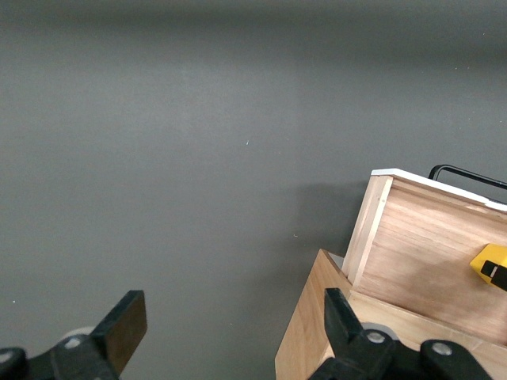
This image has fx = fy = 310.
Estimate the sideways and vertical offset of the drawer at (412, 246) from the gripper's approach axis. Move 26.4 centimeters to the right and 5.3 centimeters down.
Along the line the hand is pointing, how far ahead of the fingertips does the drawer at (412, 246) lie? About 32.9 centimeters along the axis.
